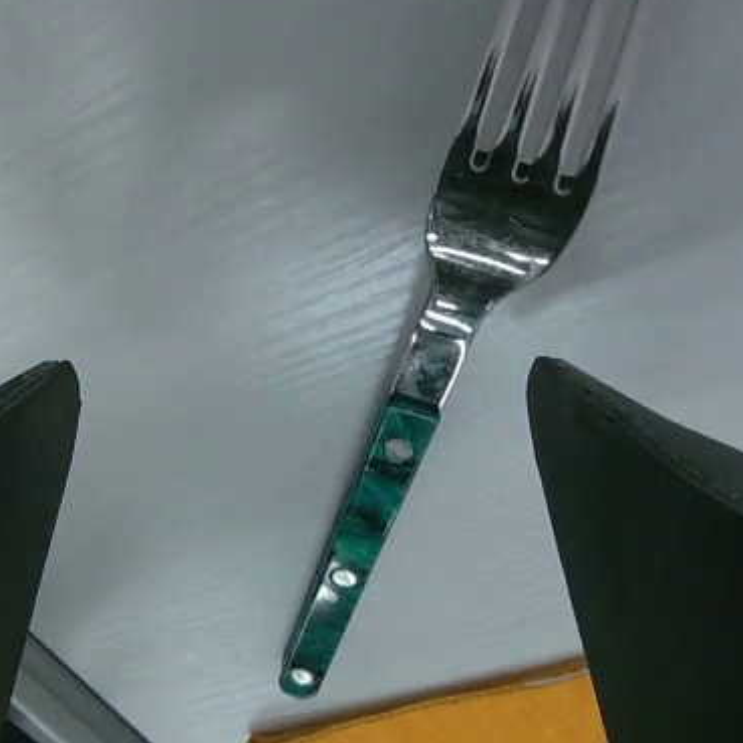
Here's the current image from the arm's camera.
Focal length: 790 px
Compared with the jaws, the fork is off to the right.
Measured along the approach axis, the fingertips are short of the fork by 0.018 m.
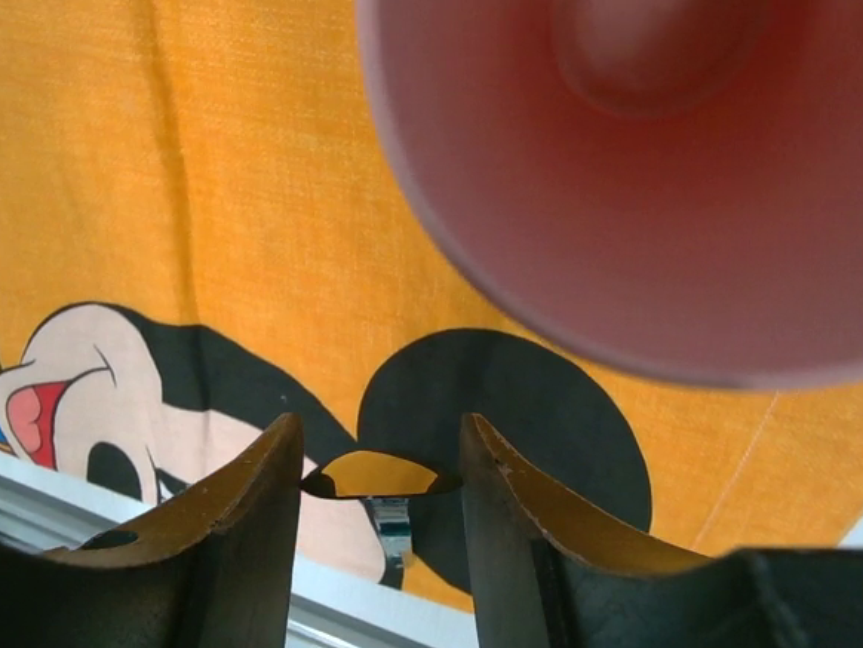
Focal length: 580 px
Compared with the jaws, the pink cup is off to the right.
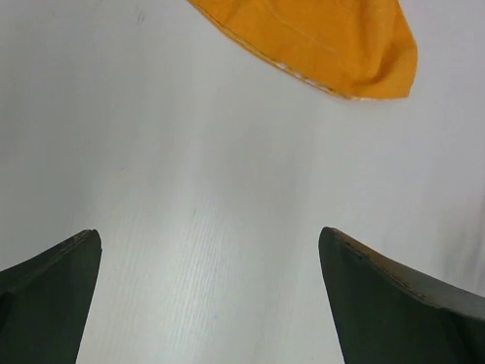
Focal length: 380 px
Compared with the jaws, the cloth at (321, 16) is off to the right.
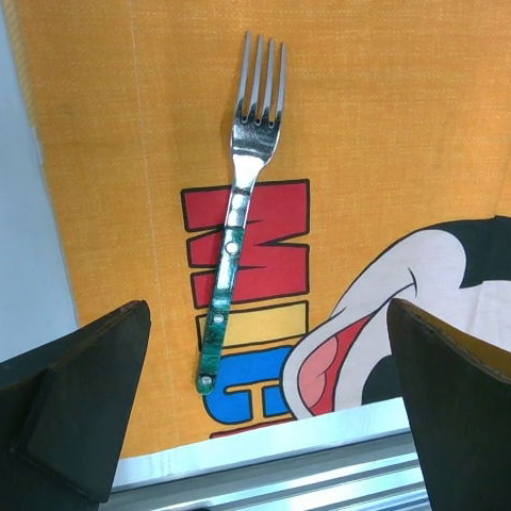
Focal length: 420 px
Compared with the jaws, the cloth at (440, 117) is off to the right.
